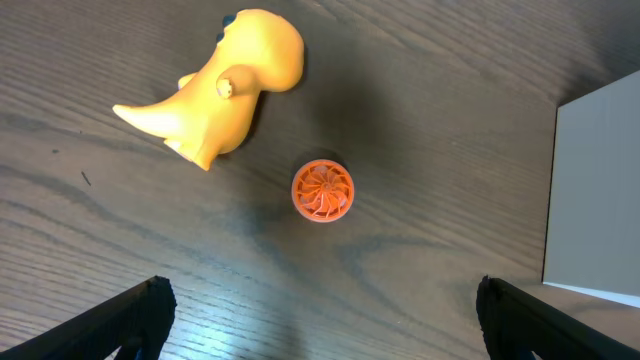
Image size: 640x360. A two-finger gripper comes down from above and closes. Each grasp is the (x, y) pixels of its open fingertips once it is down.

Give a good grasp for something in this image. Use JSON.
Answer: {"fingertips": [[291, 162], [348, 224]]}

